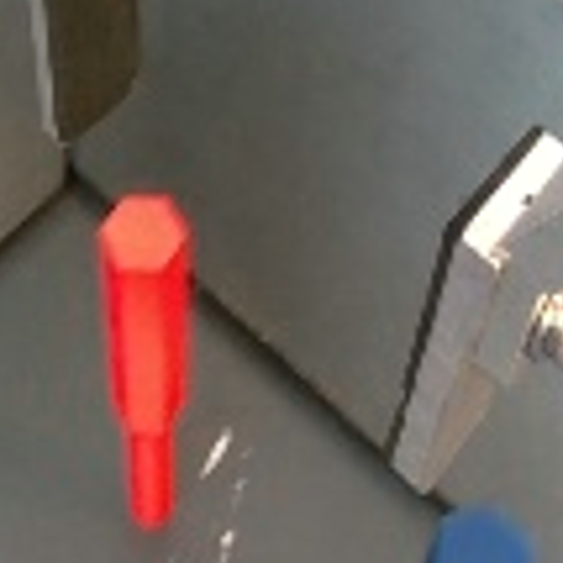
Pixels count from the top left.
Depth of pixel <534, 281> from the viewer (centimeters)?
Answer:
Approximately 10.9 centimeters.
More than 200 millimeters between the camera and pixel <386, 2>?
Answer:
Yes
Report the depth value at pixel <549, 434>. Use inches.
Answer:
Close to 11.2 inches.
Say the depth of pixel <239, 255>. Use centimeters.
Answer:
Approximately 33.3 centimeters.
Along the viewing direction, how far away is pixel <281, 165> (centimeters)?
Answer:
Around 32.8 centimeters.
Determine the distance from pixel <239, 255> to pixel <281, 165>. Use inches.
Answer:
About 1.2 inches.
